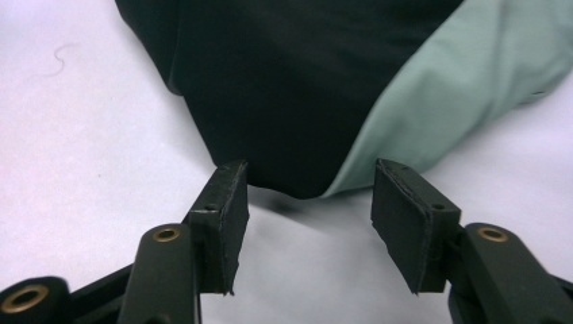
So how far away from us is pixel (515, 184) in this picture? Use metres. 0.121
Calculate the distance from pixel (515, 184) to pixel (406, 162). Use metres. 0.065
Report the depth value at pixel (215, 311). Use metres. 0.099
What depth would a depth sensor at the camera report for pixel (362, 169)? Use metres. 0.089
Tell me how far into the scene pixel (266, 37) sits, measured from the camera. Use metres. 0.095
